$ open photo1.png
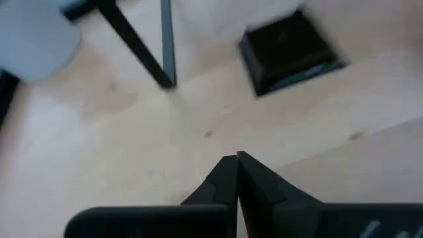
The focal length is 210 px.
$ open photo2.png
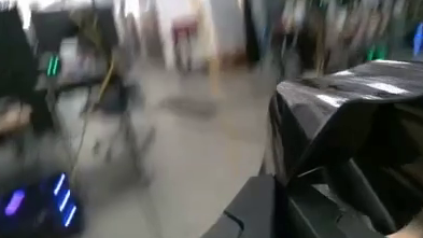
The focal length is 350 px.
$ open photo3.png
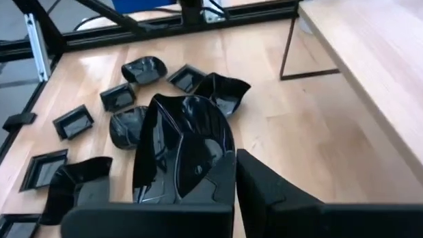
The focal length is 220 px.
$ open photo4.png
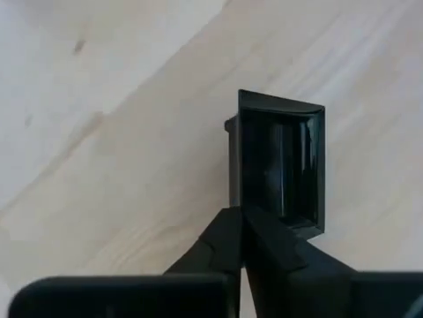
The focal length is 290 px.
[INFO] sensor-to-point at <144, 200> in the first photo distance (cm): 14.5
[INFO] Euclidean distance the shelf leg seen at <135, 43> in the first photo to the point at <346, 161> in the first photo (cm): 14.9
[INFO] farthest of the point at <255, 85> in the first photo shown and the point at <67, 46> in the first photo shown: point at <67, 46> in the first photo shown
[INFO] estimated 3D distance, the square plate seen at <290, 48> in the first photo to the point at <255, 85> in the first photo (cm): 3.7
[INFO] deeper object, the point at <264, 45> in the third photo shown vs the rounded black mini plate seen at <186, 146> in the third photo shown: point at <264, 45> in the third photo shown
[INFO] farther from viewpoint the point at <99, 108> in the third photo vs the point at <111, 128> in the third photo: point at <99, 108> in the third photo
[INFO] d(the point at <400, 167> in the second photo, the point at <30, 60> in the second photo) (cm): 284.9
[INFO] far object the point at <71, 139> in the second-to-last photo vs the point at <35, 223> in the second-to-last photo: point at <71, 139> in the second-to-last photo
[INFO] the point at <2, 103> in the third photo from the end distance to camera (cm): 258.6
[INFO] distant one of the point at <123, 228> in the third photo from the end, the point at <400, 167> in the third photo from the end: point at <123, 228> in the third photo from the end
